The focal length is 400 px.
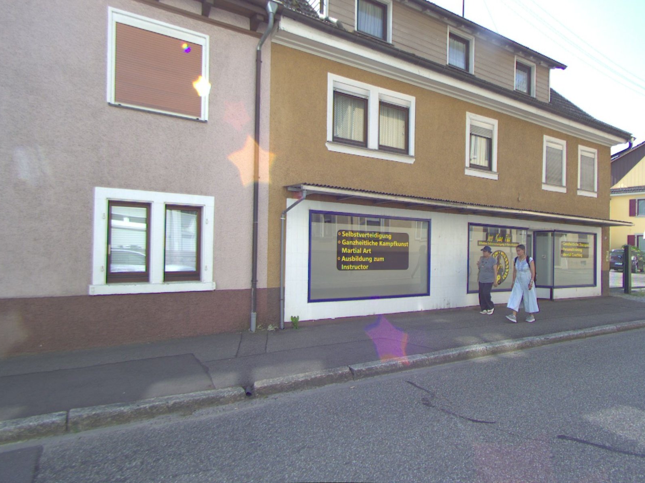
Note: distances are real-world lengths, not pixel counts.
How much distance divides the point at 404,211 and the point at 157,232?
16.9 feet

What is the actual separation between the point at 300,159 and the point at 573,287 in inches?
403

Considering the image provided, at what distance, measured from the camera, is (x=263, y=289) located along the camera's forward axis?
7203 mm

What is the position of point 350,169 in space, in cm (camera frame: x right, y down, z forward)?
(59, -143, 815)

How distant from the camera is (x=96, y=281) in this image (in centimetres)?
588

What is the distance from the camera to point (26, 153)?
18.0 feet

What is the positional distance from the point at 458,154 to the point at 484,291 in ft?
10.8

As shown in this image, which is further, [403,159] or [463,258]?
[463,258]

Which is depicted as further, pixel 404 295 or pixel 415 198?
pixel 404 295

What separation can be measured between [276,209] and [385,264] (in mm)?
2785

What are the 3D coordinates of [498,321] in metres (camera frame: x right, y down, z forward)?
(3.75, 1.63, 8.32)

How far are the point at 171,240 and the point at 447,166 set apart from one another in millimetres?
6498

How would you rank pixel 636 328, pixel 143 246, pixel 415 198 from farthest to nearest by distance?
pixel 636 328, pixel 415 198, pixel 143 246

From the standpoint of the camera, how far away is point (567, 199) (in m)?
12.3

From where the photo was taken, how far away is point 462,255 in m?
9.82

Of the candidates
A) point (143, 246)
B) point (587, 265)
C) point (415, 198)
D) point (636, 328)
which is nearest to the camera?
point (143, 246)

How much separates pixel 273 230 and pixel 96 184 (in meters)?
2.84

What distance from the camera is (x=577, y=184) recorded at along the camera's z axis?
1262 cm

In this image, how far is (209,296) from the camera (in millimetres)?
6694

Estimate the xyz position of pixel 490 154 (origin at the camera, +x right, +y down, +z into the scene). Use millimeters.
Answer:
(4488, -2236, 10443)

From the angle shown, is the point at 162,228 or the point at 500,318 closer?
the point at 162,228

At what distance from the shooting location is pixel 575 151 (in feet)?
41.0

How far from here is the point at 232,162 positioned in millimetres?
6896
